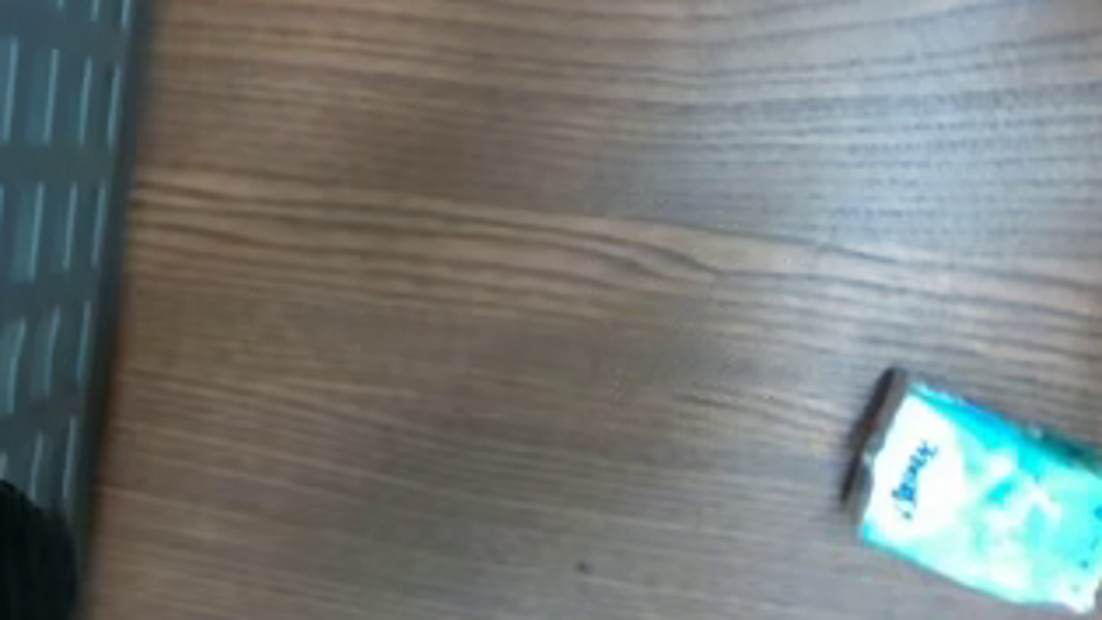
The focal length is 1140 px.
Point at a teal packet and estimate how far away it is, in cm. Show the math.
Pixel: (984, 499)
Endpoints: (954, 580), (1017, 428)
Apparent size = √((1017 - 954)² + (580 - 428)²) = 165 px
True size ≈ 5.0 cm
Depth = focal length · true size / apparent size = 1140 · 5.0 / 165 = 34.5 cm
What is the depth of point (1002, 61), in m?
0.374
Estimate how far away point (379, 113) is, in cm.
39.0
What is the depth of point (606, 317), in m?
0.382
